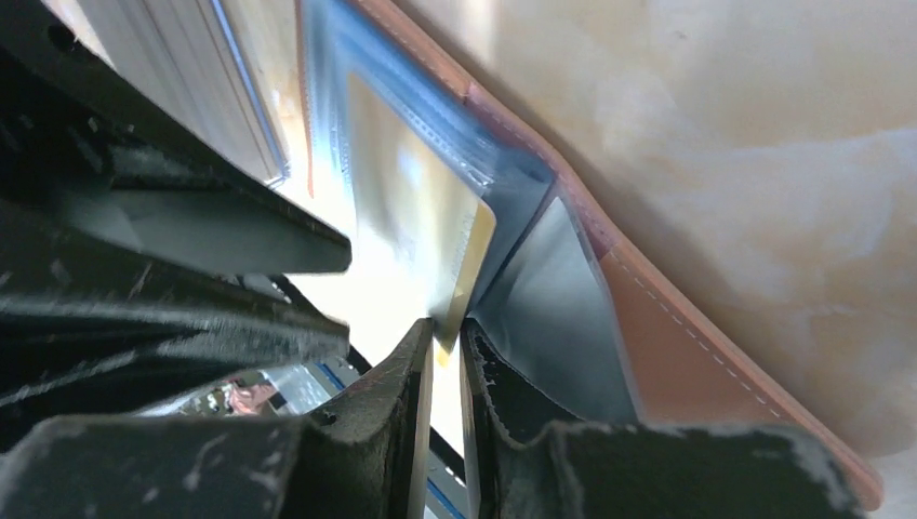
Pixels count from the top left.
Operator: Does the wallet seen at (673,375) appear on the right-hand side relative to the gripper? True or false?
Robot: True.
